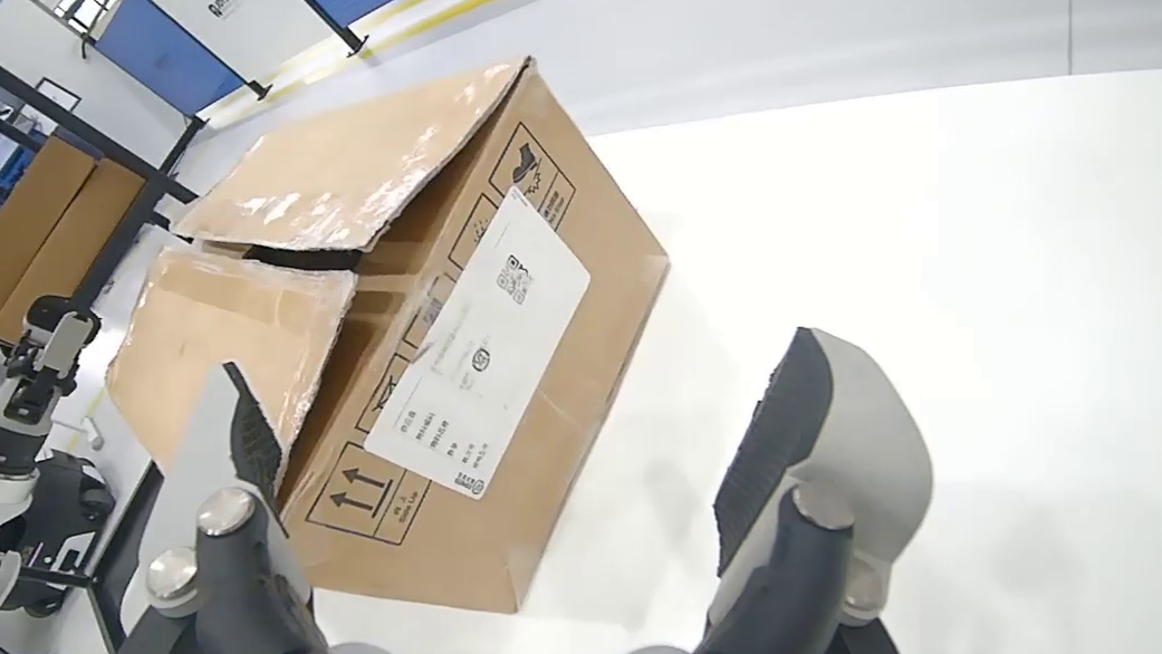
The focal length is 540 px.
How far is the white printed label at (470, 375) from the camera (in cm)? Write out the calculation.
Real span ≈ 12.5 cm
Edge pixels: (421, 475), (547, 222)
Span in pixels = √((547 - 421)² + (475 - 222)²) = 283 px
Depth = focal length · real span / span in pixels = 540 · 12.5 / 283 = 23.9 cm
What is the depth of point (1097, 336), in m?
0.207
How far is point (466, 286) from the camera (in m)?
0.227
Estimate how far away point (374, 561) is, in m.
0.216
